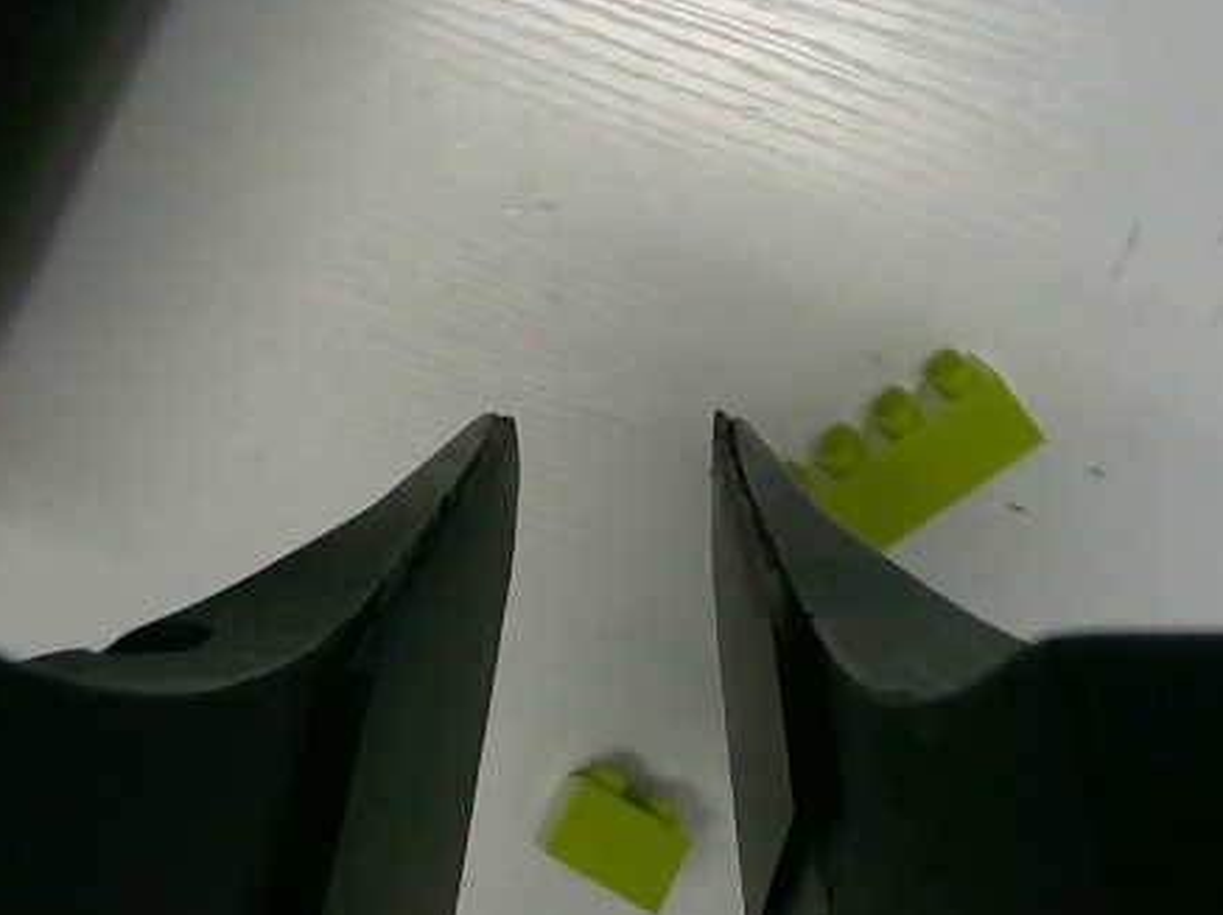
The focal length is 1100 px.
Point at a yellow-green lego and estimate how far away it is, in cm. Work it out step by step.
Pixel: (617, 835)
Opposite edges: (561, 800), (678, 866)
Size in pixels = sqrt((678 - 561)^2 + (866 - 800)^2) = 134 px
Physical size: about 3.3 cm
Depth = focal length * physical size / size in pixels = 1100 * 3.3 / 134 = 27.1 cm
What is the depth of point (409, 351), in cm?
28.4
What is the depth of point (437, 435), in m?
0.286
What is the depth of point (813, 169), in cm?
26.9
